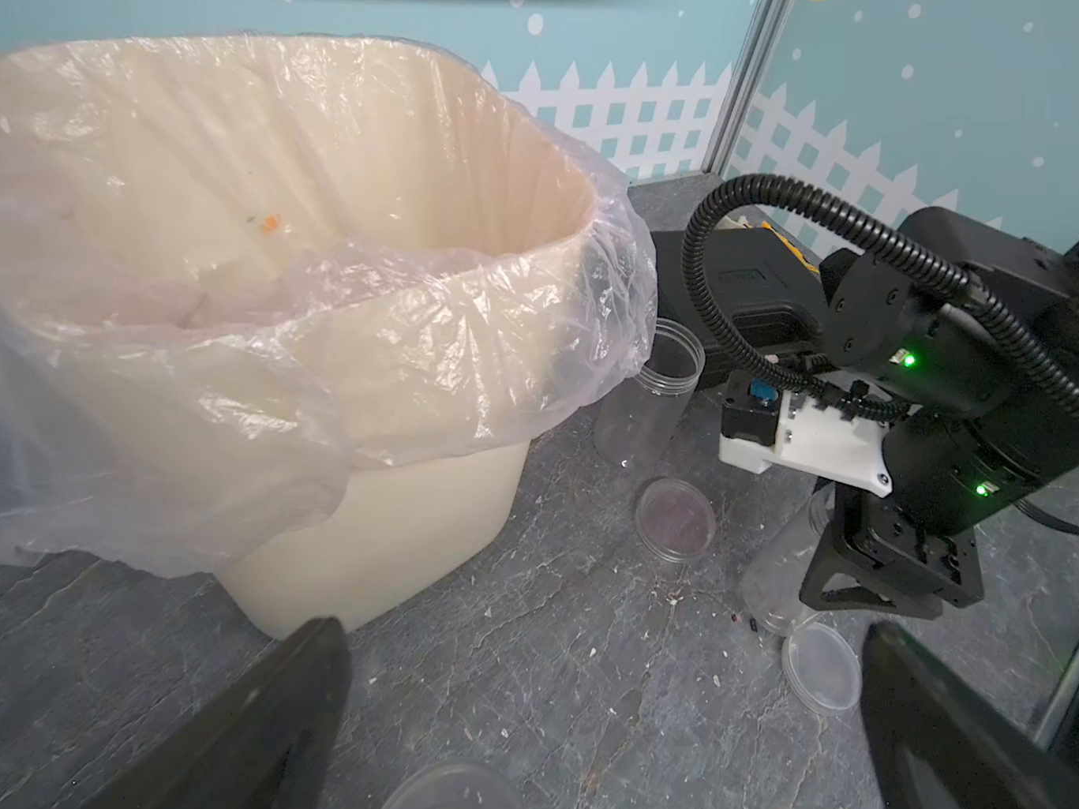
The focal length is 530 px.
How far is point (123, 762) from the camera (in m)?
0.276
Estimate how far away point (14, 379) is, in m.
0.136
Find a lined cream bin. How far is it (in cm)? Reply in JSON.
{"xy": [257, 199], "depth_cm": 31.1}
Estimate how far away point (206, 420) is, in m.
0.144
